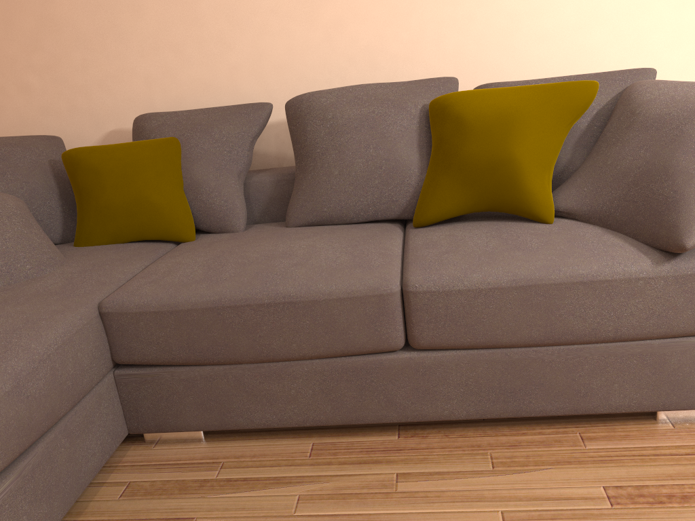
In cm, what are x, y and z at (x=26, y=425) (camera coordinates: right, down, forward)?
(-84, 43, 158)

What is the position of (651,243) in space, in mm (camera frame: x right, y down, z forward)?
(916, -52, 1816)

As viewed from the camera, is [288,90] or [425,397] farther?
[288,90]

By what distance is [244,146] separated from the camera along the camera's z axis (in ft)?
9.02

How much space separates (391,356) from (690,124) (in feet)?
3.79

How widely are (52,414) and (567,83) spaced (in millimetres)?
2013

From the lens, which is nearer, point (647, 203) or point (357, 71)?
point (647, 203)

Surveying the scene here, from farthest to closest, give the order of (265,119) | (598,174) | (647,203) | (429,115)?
(265,119)
(429,115)
(598,174)
(647,203)

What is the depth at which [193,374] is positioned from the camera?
2001 mm

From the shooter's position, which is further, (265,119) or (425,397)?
(265,119)

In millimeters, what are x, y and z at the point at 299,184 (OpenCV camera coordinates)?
(-208, -331, 2612)

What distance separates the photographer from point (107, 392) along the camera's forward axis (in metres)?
1.99

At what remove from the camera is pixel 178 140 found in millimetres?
2749

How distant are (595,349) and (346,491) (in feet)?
2.82

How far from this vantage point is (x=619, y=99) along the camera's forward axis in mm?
2248

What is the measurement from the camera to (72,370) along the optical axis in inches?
70.7

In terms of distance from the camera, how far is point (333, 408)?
6.51ft

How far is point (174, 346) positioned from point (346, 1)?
1.92 metres

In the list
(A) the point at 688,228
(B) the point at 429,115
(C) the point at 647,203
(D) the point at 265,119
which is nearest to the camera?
(A) the point at 688,228

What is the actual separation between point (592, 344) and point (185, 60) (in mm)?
2411

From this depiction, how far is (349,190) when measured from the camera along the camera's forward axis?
248 cm

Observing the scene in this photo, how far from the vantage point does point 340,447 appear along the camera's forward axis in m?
1.98

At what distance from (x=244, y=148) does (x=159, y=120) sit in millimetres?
479
